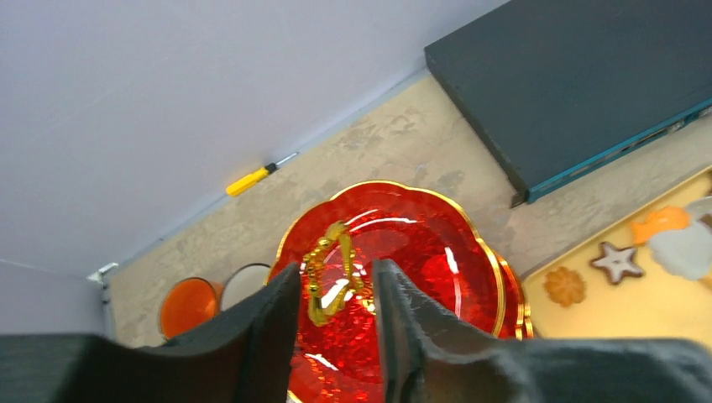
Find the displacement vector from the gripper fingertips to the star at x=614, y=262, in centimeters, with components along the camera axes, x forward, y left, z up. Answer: 25.2, -29.1, -3.9
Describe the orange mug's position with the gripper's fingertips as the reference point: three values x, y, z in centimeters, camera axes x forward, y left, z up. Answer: 34.4, 22.5, -10.9
